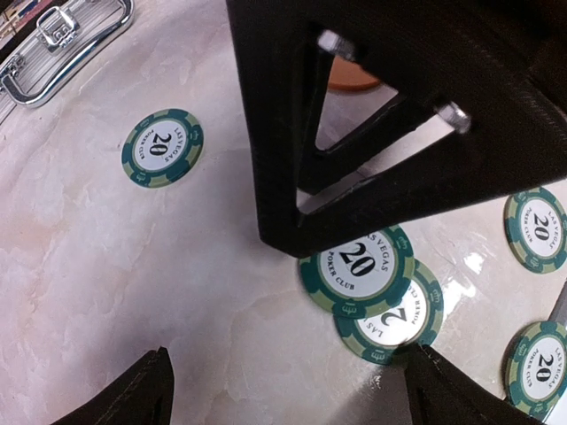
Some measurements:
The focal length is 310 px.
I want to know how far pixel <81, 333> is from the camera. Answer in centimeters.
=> Estimated at 10.8 cm.
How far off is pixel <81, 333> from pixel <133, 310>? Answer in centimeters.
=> Looks like 3.1 cm.
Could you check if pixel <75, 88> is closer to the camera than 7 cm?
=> No.
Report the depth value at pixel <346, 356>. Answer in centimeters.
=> 9.9 cm from the camera.
